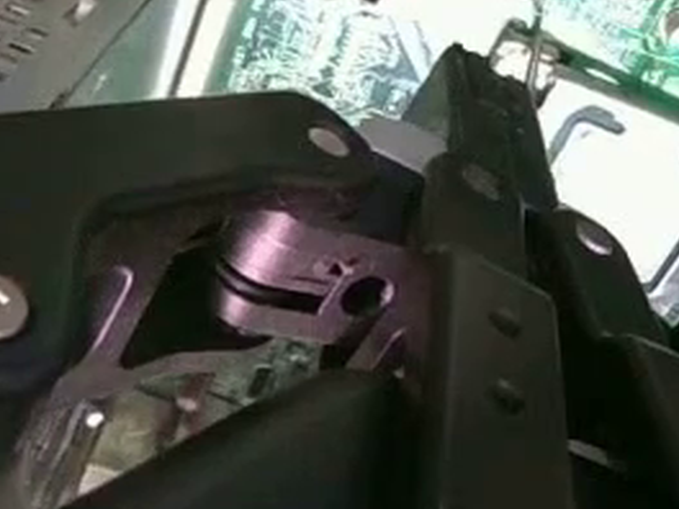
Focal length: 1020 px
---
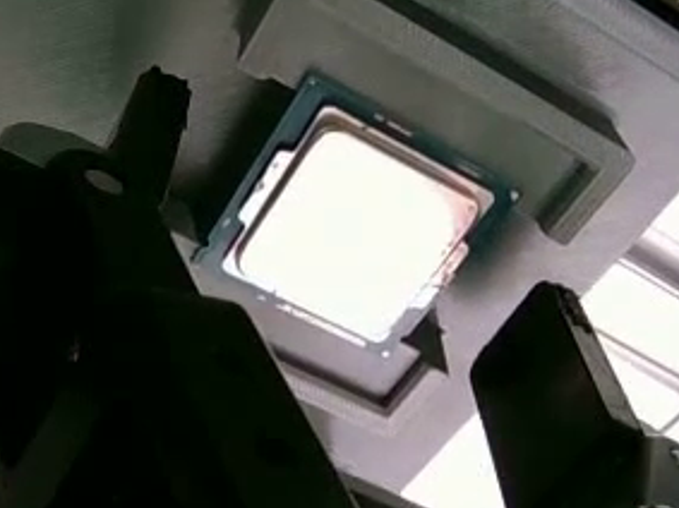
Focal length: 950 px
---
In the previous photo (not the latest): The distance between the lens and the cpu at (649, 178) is 20.9 cm.
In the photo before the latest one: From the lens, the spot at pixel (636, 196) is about 21.2 cm away.
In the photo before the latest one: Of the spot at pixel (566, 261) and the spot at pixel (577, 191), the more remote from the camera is the spot at pixel (577, 191).
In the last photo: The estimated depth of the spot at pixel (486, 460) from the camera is 20.0 cm.
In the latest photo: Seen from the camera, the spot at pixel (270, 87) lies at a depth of 14.4 cm.
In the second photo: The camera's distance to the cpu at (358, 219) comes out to 14.4 cm.
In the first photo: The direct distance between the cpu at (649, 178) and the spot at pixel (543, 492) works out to 14.6 cm.
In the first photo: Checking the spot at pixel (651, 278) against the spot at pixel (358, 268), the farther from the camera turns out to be the spot at pixel (651, 278).
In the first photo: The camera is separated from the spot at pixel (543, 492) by 7.6 cm.
